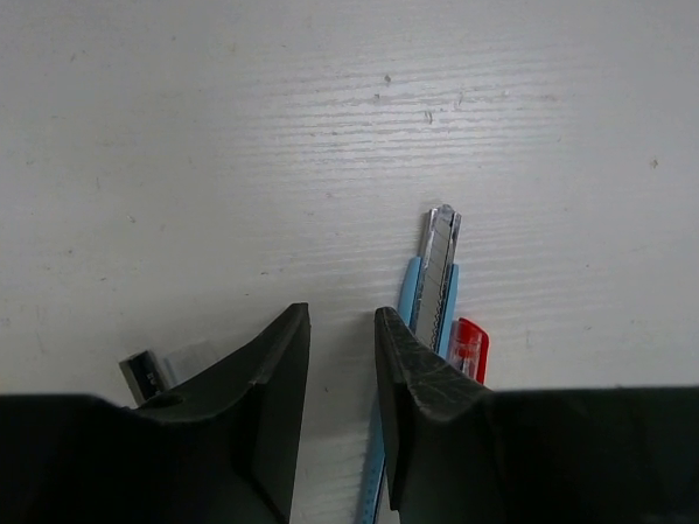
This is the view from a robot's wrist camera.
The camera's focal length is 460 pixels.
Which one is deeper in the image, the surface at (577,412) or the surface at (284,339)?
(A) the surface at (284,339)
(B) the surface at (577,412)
A

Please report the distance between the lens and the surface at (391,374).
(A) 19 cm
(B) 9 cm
B

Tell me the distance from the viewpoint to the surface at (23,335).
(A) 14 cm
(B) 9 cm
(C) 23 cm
A

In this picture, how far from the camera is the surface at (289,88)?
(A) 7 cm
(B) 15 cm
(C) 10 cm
B

